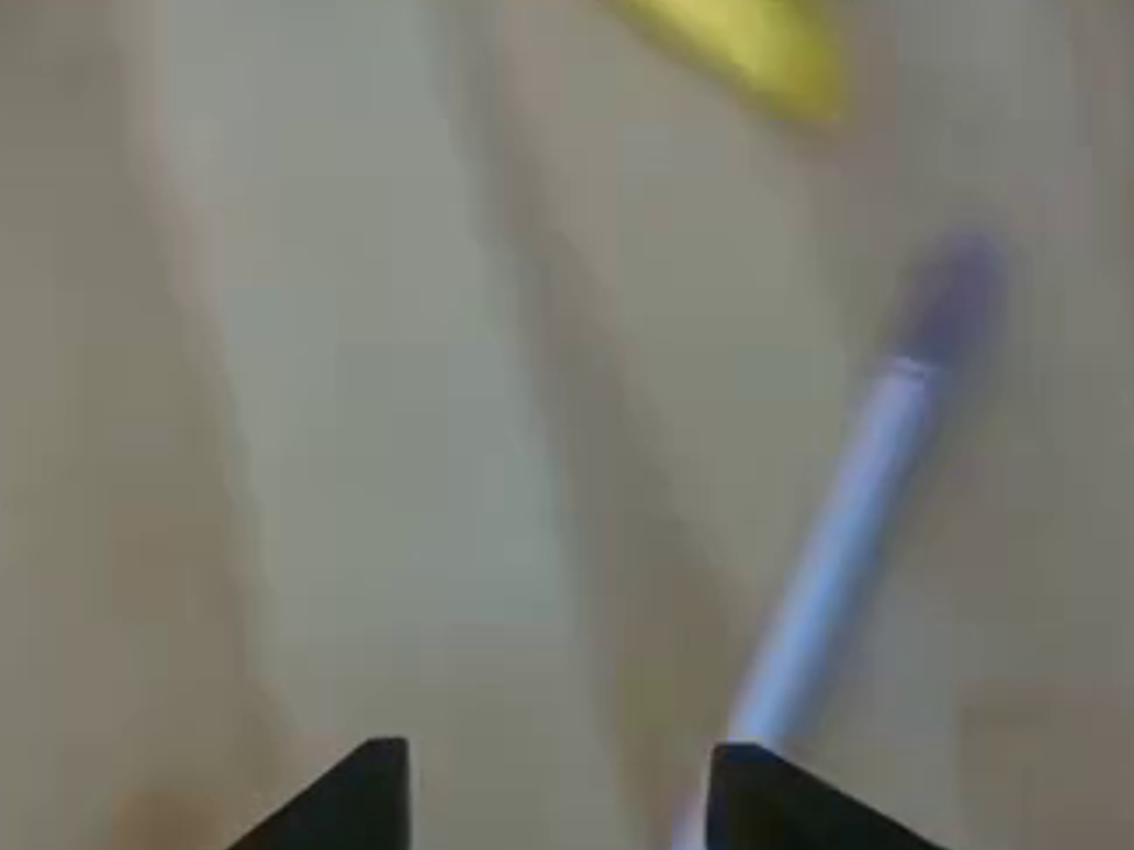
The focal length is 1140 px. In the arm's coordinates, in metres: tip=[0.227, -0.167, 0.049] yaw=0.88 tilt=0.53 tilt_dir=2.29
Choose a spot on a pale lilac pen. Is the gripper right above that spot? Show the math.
Pale lilac pen: at (799, 634)
Where the gripper would land: (503, 791)
Gap right in the picture ≈ 0.040 m
Gap up in the picture ≈ 0.022 m
Picture right, in the arm's axes = (cos(yaw), sin(yaw)) = (cos(0.88), sin(0.88)) = (0.637, 0.771)
Picture up, in the arm's axes = (-sin(yaw), cos(yaw)) = (-0.771, 0.637)
Move = gap right × picture right + gap up × picture up = 0.040 × (0.637, 0.771) + 0.022 × (-0.771, 0.637) = (0.009, 0.045) m
Target = tip + move = (0.227, -0.167) + (0.009, 0.045) = (0.236, -0.122) m
Distance to move = √(0.009² + 0.045²) = 0.046 m
Lined up (within 0.02 m)? 0.046 ≥ 0.02, so no
